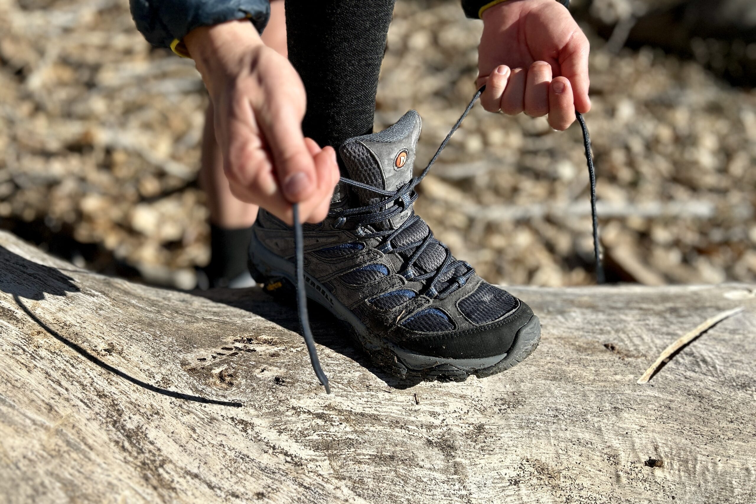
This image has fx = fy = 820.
What's the minimum gripper opening that fits around the wood chip at 686,342?
Answer: Close to 0.3 in.
How far does the camera sit from the boot outsole?
Answer: Its depth is about 27.4 in.
Does the black rubber toe cap or the wood chip at 686,342 sit farther from the camera?
Answer: That would be the wood chip.
Where along the depth axis is the hiking boot at 396,272, counting from the camera?
Answer: 28.3 in from the camera.
